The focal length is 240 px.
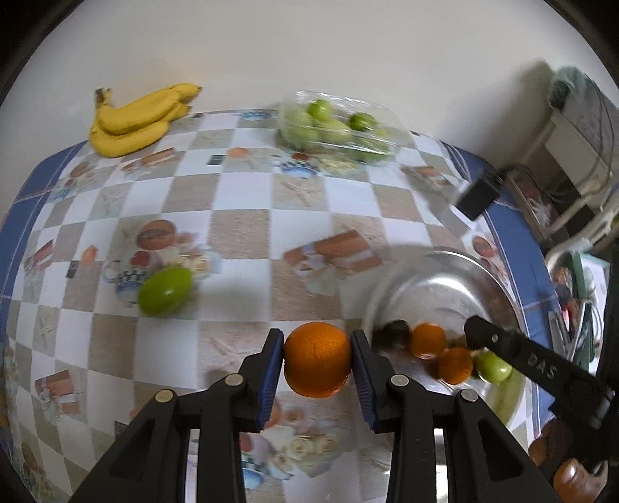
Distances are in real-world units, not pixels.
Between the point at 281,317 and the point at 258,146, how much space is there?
9.54 inches

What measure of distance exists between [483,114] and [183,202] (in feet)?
1.982

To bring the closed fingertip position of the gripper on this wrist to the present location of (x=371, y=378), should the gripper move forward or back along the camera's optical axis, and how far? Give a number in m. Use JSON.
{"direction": "back", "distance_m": 0.056}

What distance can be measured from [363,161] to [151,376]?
36.3cm

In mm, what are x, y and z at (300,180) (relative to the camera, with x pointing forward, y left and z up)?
(276, 16, 112)

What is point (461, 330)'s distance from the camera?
22.6 cm

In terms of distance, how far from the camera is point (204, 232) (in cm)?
22.6

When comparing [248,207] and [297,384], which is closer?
[297,384]

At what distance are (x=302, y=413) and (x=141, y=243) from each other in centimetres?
23.3

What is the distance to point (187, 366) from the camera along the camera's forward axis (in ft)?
0.557

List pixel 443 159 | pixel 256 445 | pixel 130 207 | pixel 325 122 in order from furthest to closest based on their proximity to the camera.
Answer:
pixel 443 159
pixel 325 122
pixel 130 207
pixel 256 445

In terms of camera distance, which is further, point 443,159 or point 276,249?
point 443,159

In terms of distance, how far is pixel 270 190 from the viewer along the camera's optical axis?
26.1 centimetres

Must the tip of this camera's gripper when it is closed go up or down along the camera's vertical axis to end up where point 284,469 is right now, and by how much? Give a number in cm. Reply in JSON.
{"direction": "down", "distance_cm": 12.6}

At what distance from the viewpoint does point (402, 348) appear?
0.207 metres

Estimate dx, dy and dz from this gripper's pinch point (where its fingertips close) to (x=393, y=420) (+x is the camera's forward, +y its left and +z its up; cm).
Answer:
(-7.1, -2.4, -1.0)

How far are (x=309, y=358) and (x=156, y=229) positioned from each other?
0.741ft

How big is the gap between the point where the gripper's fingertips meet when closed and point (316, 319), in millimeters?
77

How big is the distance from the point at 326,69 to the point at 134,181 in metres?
0.352

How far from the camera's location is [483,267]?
0.761 ft

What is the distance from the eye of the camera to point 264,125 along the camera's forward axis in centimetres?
32.9

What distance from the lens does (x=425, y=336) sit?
0.185m

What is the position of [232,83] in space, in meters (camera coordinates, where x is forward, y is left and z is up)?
(0.297, 0.141, 0.328)

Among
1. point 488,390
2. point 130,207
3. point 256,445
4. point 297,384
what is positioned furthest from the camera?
point 130,207

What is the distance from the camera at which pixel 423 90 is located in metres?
0.321

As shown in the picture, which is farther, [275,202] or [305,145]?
[305,145]

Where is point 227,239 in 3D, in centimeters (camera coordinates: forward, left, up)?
(22.6, 8.7, 3.3)
